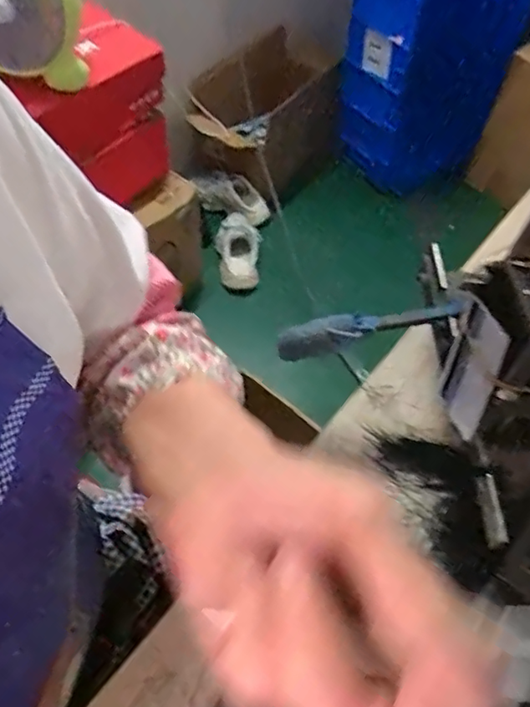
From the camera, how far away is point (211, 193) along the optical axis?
158.4 centimetres

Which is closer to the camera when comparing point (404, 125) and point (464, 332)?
point (464, 332)

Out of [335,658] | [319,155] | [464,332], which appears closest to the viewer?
[335,658]

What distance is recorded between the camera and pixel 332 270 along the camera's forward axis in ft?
4.91

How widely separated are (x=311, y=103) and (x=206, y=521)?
1635 mm

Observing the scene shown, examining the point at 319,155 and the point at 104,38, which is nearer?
the point at 104,38

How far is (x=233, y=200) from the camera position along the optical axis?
61.74 inches

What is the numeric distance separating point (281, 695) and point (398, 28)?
5.066 ft

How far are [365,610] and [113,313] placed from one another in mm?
205

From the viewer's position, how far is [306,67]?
165.8cm

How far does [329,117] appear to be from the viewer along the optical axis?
62.87 inches

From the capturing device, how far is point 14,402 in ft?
0.73

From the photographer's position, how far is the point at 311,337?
0.43 meters

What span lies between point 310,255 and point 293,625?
4.526 ft

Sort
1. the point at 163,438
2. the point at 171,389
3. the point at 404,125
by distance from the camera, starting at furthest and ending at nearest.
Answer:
the point at 404,125 → the point at 171,389 → the point at 163,438

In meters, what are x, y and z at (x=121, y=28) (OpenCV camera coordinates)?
(-0.275, -0.623, 1.084)

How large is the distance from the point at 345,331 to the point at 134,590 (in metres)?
0.27

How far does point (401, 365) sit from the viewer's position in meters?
0.50

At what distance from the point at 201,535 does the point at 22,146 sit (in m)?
0.18

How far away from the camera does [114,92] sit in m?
1.14

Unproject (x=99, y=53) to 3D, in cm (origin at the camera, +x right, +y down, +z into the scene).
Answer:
(-32.4, -58.7, 110.4)

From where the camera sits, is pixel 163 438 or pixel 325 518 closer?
pixel 325 518

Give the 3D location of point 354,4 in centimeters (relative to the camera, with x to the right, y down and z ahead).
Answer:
(24.6, -95.5, 154.5)
